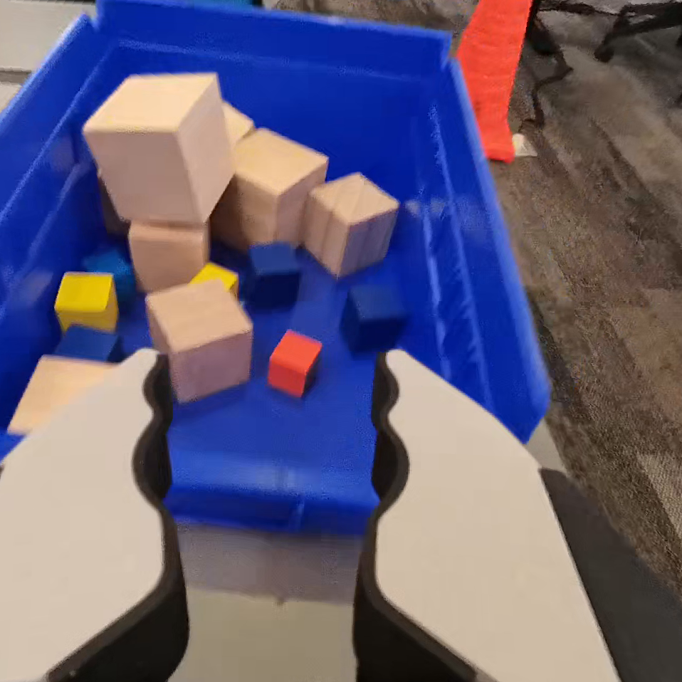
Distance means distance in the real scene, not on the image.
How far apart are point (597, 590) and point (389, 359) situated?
0.06 m

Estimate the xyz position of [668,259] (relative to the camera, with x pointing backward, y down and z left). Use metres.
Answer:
(-1.698, -0.198, -0.869)

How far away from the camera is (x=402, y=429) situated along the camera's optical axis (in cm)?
10.1

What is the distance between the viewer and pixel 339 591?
22.7cm

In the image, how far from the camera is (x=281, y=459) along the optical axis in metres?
0.26

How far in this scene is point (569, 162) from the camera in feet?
6.55

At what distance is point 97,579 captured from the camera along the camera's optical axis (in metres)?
0.07

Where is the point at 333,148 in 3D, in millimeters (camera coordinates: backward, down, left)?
(-411, -127, 8)

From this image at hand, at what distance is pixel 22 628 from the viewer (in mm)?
60

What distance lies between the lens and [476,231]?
257mm

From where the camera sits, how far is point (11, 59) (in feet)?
1.62

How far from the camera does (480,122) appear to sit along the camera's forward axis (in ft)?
6.19

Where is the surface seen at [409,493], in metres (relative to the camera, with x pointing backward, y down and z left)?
(-0.086, 0.024, -0.010)
